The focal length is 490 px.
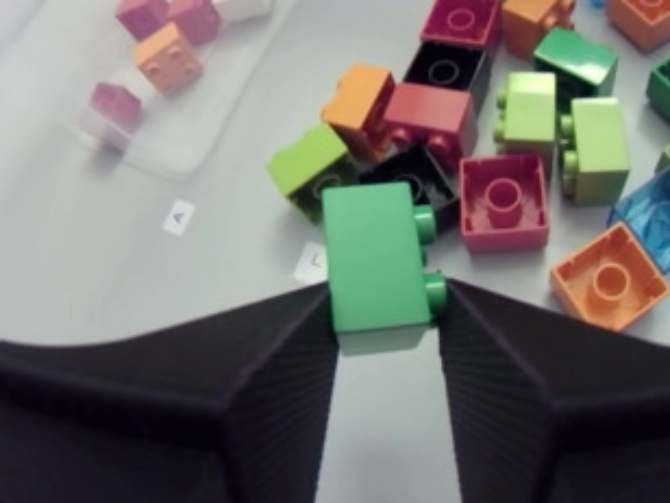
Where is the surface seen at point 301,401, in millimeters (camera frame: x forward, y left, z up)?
(77, 6, -24)

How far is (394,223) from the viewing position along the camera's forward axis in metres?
0.10

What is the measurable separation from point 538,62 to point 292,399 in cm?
16.9

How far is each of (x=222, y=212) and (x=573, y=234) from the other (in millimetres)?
162

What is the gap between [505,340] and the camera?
0.06 m

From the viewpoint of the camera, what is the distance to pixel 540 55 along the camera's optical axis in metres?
0.17

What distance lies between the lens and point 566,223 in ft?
0.59

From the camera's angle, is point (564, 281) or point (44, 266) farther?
point (44, 266)

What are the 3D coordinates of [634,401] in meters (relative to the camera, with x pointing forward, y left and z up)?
(0.037, -0.026, -0.015)

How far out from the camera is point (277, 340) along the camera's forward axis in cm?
6.6

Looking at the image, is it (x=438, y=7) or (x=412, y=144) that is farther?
(x=438, y=7)

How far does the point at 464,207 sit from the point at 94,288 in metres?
0.20

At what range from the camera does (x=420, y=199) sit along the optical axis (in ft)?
0.61

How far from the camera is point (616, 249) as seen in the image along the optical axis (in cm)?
15.6

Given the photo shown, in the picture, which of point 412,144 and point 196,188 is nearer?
point 412,144

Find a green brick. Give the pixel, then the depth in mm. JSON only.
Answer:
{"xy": [379, 253], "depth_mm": 103}

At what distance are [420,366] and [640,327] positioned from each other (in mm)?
84

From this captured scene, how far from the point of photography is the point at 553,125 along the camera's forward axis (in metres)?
0.16
